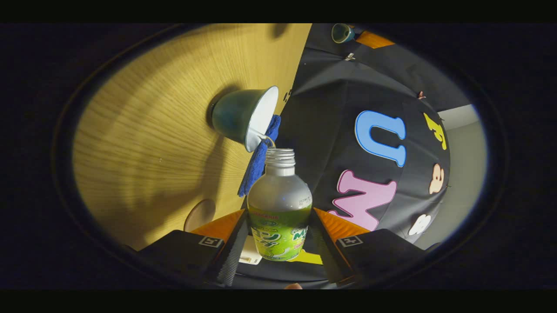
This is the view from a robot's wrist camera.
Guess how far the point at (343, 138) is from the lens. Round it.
45 centimetres

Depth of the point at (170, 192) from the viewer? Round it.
9 centimetres

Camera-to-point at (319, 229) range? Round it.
10 centimetres

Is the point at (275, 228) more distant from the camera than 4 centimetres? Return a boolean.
True

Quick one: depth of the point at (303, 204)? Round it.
11 centimetres

